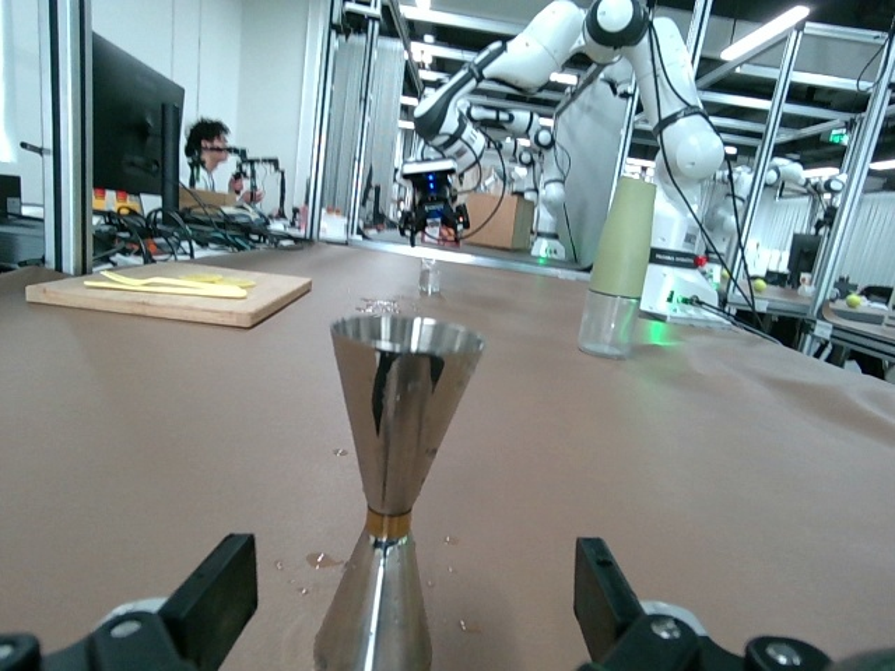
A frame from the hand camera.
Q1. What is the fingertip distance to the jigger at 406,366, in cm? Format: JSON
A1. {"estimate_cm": 5.9}

